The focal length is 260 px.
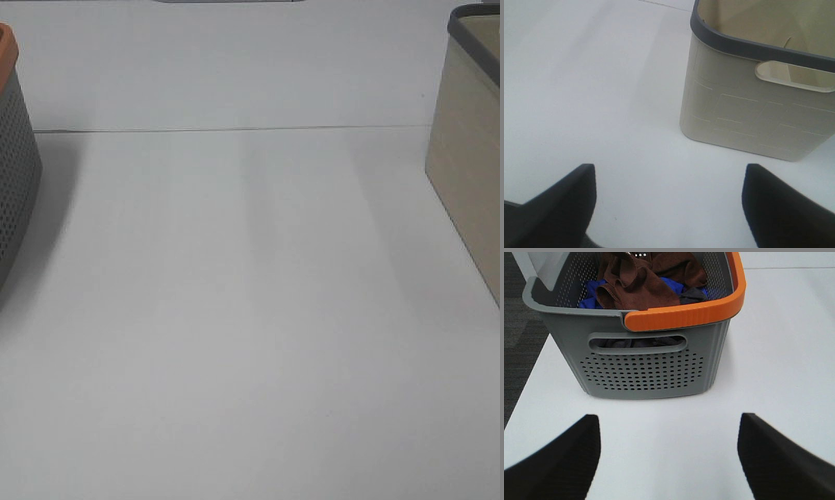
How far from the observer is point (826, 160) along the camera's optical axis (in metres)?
0.448

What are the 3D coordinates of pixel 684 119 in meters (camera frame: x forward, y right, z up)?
(0.417, 0.024, -0.008)

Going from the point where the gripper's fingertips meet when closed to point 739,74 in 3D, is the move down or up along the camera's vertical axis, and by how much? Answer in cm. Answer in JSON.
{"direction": "up", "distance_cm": 7.9}

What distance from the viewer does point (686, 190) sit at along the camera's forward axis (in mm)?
383

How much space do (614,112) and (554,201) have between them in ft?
1.249

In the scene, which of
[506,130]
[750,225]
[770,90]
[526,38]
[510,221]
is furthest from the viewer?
[526,38]

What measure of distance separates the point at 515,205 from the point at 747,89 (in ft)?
1.100

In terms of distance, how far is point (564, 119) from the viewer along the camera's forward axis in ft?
1.426

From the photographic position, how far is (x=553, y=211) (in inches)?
3.12

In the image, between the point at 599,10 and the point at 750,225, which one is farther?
the point at 599,10

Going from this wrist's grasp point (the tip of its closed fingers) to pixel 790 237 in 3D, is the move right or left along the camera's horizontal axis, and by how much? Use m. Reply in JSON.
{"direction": "right", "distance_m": 0.037}

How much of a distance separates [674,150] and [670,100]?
111mm

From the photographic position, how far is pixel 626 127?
44.0 centimetres

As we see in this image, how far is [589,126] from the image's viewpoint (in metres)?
0.433

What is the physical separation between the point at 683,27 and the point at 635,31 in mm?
123

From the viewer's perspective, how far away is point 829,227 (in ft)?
0.228

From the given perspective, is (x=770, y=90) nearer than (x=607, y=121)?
Yes

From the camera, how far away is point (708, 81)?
1.070ft

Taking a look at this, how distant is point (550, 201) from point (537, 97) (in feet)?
1.394

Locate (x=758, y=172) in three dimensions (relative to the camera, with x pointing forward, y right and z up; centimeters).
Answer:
(10.7, 3.6, -2.4)

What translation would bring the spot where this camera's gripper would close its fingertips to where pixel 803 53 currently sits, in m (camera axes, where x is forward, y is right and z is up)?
(0.155, 0.141, 0.096)

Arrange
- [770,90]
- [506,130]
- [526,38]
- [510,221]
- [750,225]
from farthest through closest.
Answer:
1. [526,38]
2. [506,130]
3. [770,90]
4. [750,225]
5. [510,221]

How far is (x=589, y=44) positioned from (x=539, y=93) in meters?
0.163

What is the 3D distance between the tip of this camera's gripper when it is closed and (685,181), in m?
0.281

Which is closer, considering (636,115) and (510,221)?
(510,221)

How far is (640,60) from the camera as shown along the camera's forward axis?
551 millimetres

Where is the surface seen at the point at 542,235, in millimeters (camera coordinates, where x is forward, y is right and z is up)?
(72, -35, -33)
